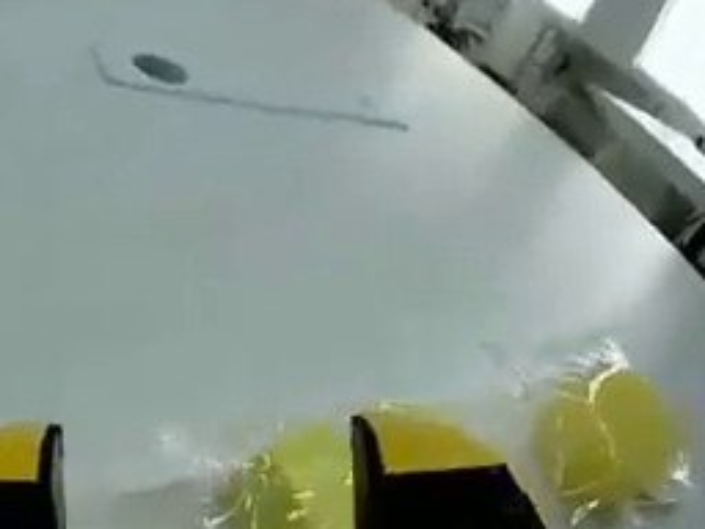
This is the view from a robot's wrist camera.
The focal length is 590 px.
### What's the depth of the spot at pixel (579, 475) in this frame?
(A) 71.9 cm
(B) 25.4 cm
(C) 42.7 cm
(B)

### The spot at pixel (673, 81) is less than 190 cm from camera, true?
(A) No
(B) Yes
(A)

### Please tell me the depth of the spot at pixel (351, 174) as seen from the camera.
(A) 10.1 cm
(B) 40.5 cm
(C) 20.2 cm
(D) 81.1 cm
(B)

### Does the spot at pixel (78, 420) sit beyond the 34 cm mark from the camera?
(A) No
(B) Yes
(A)

